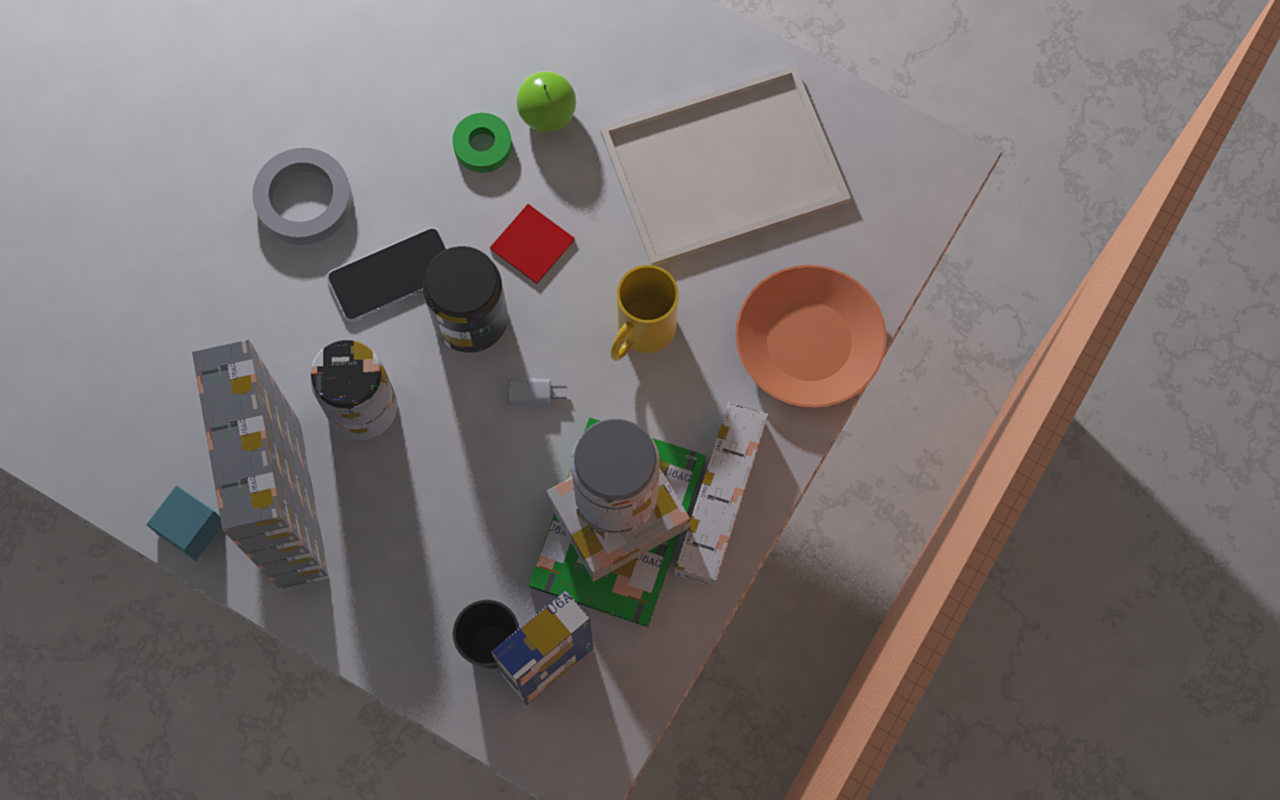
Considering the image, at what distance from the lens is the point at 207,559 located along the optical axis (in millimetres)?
1999

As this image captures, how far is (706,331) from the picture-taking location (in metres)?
2.082

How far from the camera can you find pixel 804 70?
218.2 centimetres

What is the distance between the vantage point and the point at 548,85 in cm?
210.2

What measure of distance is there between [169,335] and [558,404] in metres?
0.459

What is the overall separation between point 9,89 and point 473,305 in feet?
2.222

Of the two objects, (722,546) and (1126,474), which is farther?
(1126,474)

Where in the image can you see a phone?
(385,275)

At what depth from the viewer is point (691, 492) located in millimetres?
2008

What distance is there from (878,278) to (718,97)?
0.295 m

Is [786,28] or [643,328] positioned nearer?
[643,328]

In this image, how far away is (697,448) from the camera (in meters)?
2.040

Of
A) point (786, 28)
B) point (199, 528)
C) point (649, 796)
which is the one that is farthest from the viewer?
point (786, 28)

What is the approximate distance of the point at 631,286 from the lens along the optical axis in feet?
6.676

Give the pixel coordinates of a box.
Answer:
(721, 494)

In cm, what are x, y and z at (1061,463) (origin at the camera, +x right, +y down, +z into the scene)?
(63.0, 9.5, 267.8)

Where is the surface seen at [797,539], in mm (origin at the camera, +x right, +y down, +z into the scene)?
(232, 206, 2642)

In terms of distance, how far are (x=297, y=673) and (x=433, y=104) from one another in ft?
2.924

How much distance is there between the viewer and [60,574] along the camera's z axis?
8.602 feet
